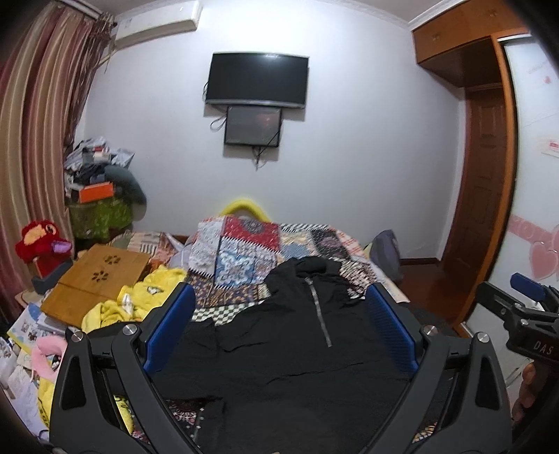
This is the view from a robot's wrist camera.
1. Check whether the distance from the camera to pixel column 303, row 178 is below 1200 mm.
no
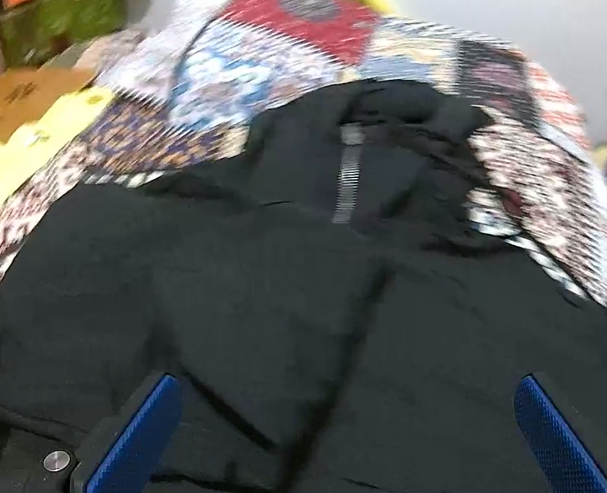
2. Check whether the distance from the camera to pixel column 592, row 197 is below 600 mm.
yes
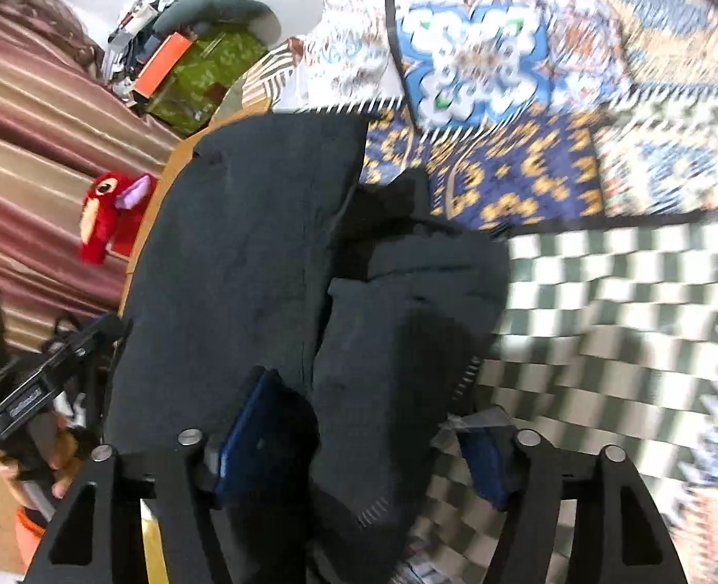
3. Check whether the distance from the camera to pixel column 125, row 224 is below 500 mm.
no
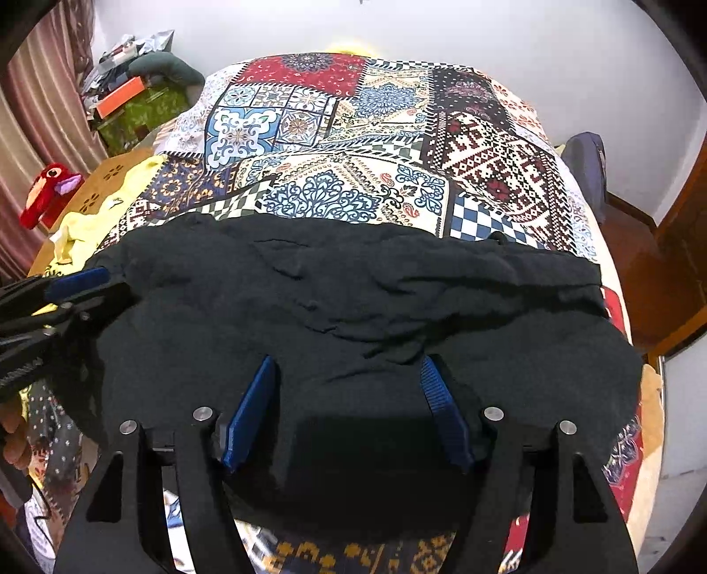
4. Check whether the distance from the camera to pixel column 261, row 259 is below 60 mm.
no
